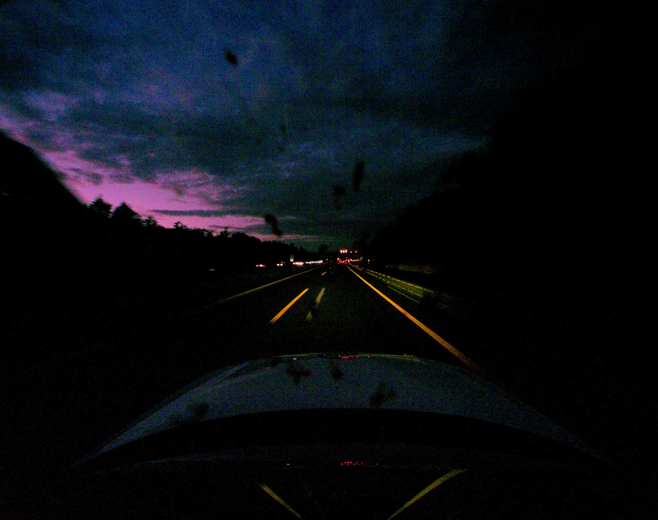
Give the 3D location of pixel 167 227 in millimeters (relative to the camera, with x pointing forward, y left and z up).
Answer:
(73382, 49509, 9228)

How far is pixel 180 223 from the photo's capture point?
231 feet

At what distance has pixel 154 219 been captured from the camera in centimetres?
5530

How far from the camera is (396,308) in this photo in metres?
7.49

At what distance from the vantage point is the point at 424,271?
17.9 meters

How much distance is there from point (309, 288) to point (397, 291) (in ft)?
15.2

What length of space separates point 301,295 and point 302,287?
113 inches

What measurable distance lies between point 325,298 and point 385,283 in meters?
6.42

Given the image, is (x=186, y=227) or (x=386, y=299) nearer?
(x=386, y=299)

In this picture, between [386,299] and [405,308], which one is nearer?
[405,308]

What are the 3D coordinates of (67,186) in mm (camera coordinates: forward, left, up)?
(9921, 10739, 2850)

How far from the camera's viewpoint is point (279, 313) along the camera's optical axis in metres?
7.02

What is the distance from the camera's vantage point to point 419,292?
9152mm

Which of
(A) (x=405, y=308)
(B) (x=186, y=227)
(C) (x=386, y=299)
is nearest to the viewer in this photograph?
(A) (x=405, y=308)

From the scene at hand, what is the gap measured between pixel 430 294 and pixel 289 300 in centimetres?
505

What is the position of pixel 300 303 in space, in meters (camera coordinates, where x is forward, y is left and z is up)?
(8.70, 1.17, -1.56)

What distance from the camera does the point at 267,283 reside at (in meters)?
16.2

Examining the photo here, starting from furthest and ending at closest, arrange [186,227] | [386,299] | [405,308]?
[186,227], [386,299], [405,308]

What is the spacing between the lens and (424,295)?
27.9 feet

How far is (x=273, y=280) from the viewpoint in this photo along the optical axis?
58.9ft

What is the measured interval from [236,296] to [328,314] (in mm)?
5284

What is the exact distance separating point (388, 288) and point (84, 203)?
1439 centimetres
